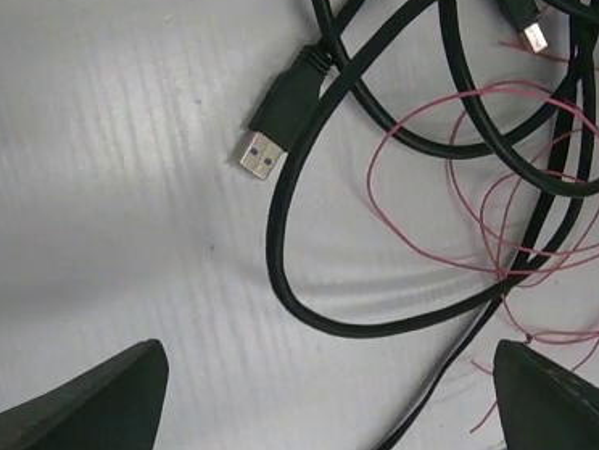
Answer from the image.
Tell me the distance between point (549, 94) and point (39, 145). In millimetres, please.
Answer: 199 millimetres
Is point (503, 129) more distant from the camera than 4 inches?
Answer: yep
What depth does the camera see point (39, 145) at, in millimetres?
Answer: 198 millimetres
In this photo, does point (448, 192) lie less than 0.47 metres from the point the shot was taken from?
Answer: yep
